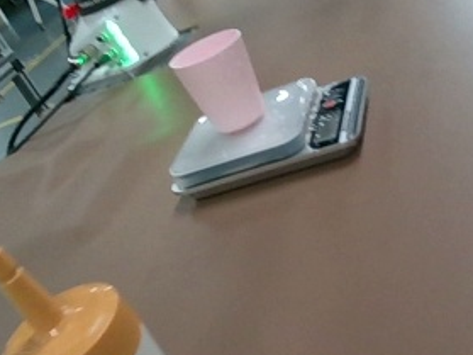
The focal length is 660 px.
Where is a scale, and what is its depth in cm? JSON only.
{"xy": [309, 126], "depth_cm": 64.8}
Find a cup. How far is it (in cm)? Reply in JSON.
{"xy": [214, 70], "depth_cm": 61.8}
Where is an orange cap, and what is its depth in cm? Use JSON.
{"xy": [75, 342], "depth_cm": 23.4}
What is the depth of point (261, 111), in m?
0.669
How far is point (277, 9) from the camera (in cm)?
114.5
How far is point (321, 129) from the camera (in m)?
0.637
